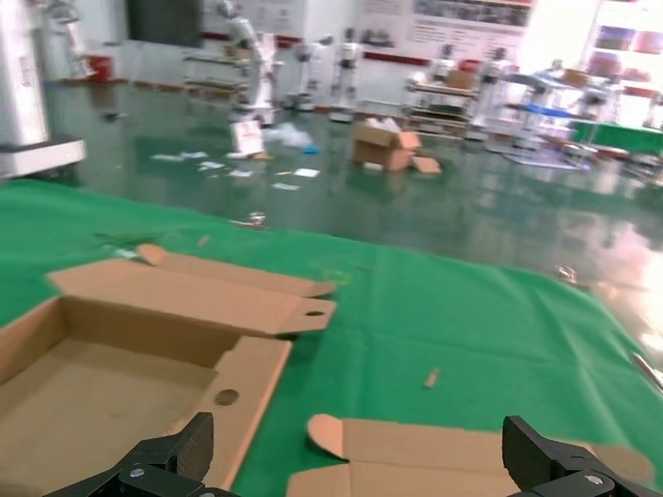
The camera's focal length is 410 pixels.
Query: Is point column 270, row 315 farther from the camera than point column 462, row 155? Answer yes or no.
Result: no
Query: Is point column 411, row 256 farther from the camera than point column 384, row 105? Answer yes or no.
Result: no
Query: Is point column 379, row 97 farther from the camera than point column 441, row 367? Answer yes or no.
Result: yes
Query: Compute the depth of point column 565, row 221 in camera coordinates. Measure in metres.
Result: 3.5 m
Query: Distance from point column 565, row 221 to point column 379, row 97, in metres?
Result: 3.3 m
